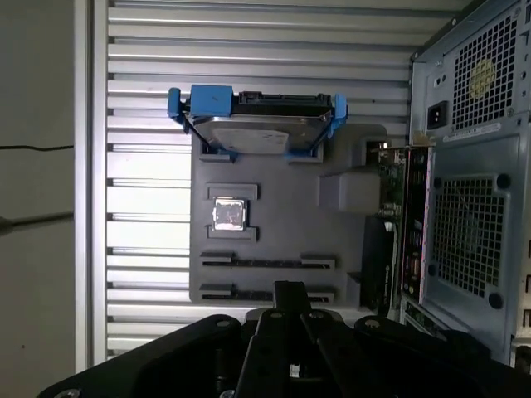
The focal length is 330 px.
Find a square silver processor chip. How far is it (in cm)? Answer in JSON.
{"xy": [229, 211], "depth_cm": 35.2}
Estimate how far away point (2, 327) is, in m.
1.167
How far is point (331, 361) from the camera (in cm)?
8.0
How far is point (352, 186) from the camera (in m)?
0.228
